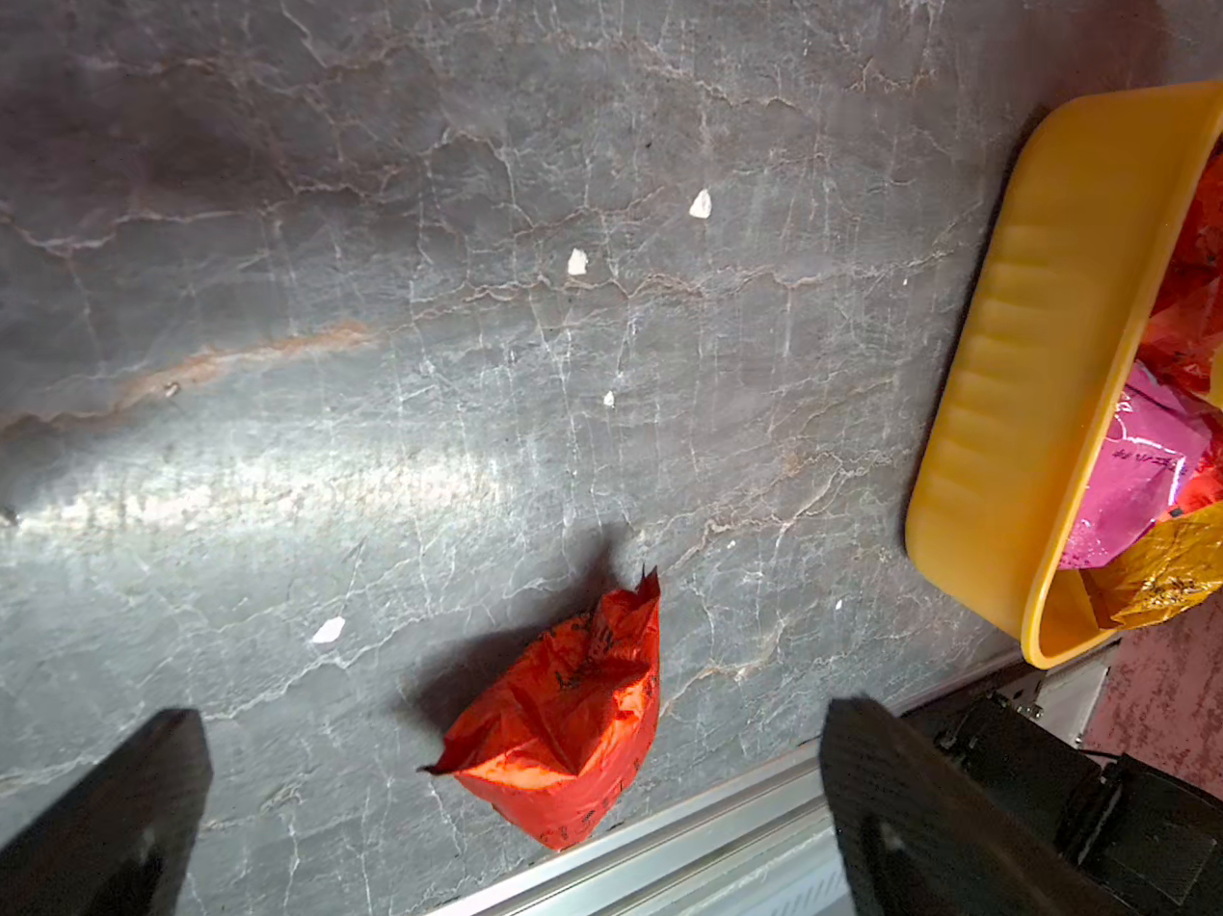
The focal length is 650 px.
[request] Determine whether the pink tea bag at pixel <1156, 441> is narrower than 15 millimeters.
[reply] no
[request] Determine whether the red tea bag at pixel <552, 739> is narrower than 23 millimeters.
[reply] no
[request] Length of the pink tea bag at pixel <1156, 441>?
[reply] 75 millimeters
